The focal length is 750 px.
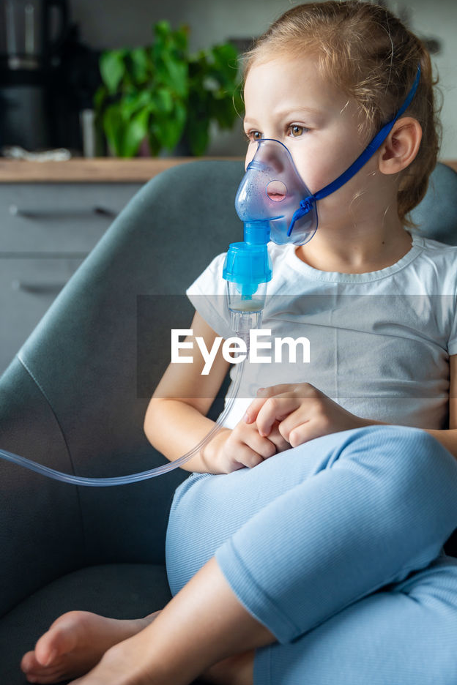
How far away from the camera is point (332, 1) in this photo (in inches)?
36.7

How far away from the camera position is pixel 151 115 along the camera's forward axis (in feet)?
6.81

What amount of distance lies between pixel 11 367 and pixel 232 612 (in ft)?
1.51

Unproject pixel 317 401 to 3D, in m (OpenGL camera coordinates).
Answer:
(0.09, -0.06, -0.73)

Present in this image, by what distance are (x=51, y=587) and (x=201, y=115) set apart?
5.32 feet

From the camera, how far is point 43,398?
896 mm

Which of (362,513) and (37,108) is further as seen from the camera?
(37,108)

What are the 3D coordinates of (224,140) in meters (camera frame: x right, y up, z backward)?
(-0.01, 0.67, -2.51)

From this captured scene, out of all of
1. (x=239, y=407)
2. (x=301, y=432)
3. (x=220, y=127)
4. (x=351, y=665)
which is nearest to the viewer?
(x=351, y=665)

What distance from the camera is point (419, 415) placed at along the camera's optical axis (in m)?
0.85

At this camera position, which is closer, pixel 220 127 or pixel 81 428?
pixel 81 428

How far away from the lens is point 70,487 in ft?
2.93

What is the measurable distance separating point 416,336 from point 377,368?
0.22 ft

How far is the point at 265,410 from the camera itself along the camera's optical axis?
727mm

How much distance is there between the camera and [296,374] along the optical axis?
874mm

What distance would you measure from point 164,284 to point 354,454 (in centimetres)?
48

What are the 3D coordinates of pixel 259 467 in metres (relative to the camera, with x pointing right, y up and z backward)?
(0.03, -0.12, -0.74)

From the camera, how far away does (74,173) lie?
194 cm

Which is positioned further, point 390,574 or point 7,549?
point 7,549

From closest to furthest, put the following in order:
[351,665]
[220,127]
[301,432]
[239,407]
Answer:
1. [351,665]
2. [301,432]
3. [239,407]
4. [220,127]

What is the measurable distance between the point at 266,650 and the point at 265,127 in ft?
1.85

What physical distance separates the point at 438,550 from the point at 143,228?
0.61 meters

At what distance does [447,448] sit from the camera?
28.7 inches
